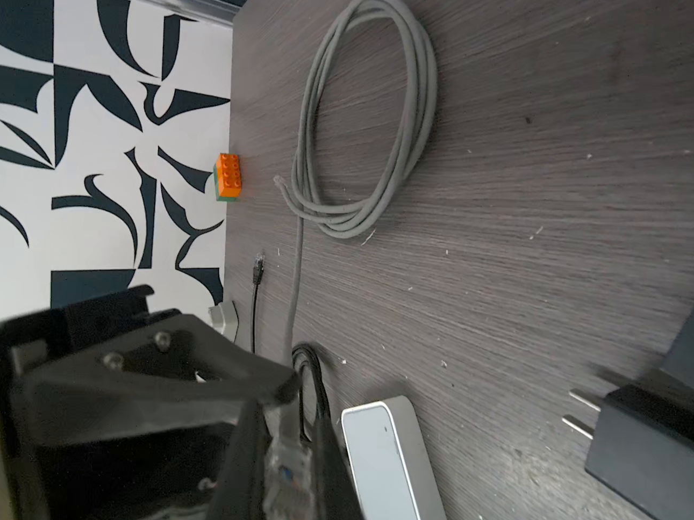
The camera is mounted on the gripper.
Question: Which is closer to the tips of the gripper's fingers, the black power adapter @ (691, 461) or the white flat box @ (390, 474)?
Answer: The black power adapter

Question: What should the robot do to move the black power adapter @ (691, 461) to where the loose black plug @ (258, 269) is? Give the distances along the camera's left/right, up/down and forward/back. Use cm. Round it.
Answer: 20 centimeters left, 2 centimeters up, 40 centimeters forward

